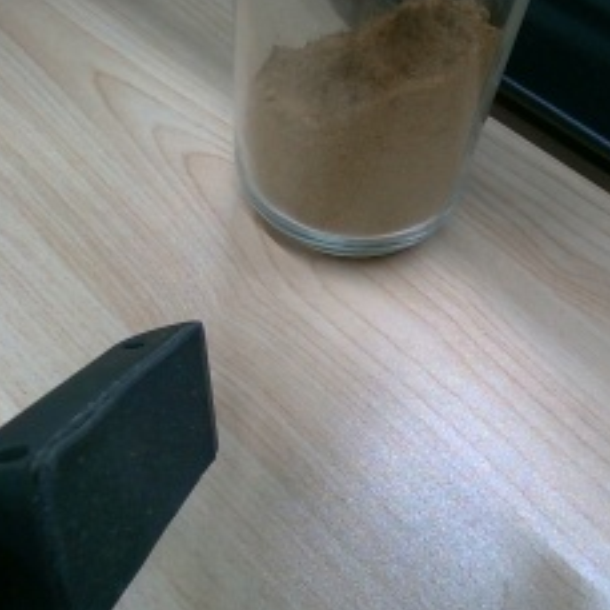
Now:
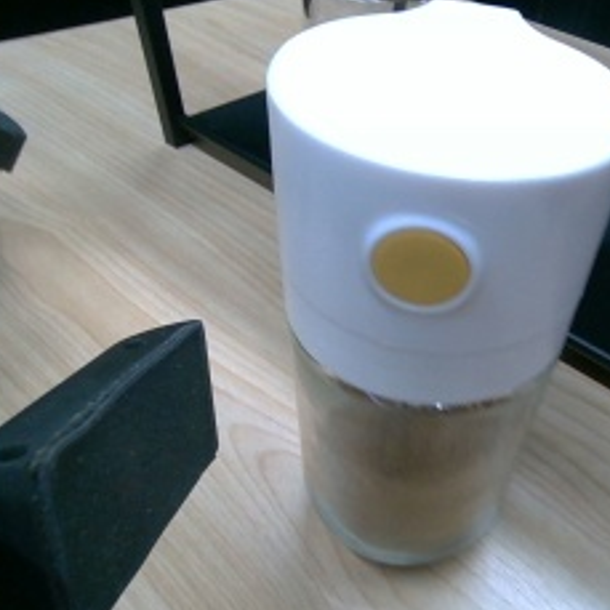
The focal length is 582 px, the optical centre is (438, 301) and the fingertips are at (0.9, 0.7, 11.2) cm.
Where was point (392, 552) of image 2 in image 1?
[325, 240]
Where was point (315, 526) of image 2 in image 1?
[240, 219]
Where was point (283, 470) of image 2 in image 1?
[211, 170]
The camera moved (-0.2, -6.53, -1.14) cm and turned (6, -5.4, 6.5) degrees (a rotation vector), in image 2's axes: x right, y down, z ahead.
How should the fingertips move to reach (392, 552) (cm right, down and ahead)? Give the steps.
In image 1: (325, 240)
Lens distortion: small
Without the rotation = (325, 240) rotated by (-6, 5.4, -6.5) degrees = (379, 311)
Shift in y = 311 − 552 = -241 px
Pixels from centre = 311 − 301 = 10 px
Depth = (focal length × move down − pixels from centre × move ahead) ÷ shift = (582 × (-6.53) − 10 × (-1.14)) ÷ (-241) = (-3800.46 − (-11.4)) ÷ (-241) = -3789.06 ÷ (-241) = 15.7 cm
Right of the camera = (x − centre x) × depth ÷ focal length = (392 − 438) × 15.7 ÷ 582 = -1.2 cm
Down from the camera = (y − centre y) × depth ÷ focal length = (552 − 301) × 15.7 ÷ 582 = 6.8 cm
From the fingertips = (right, down, depth) − fingertips = (-1.2, 6.8, 15.7) − (0.9, 0.7, 11.2) = (-2.1, 6.1, 4.5) cm
Between the fingers? no
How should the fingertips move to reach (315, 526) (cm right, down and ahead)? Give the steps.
In image 1: (240, 219)
Lens distortion: small
Without the rotation = (240, 219) rotated by (-6, 5.4, -6.5) degrees = (296, 301)
Shift in y = 301 − 526 = -225 px
Pixels from centre = 301 − 301 = 0 px
Depth = (focal length × move down − pixels from centre × move ahead) ÷ shift = (582 × (-6.53) − 0 × (-1.14)) ÷ (-225) = (-3800.46 − 0) ÷ (-225) = -3800.46 ÷ (-225) = 16.9 cm
Right of the camera = (x − centre x) × depth ÷ focal length = (315 − 438) × 16.9 ÷ 582 = -3.6 cm
Down from the camera = (y − centre y) × depth ÷ focal length = (526 − 301) × 16.9 ÷ 582 = 6.5 cm
From the fingertips = (right, down, depth) − fingertips = (-3.6, 6.5, 16.9) − (0.9, 0.7, 11.2) = (-4.5, 5.8, 5.7) cm
Between the fingers? no
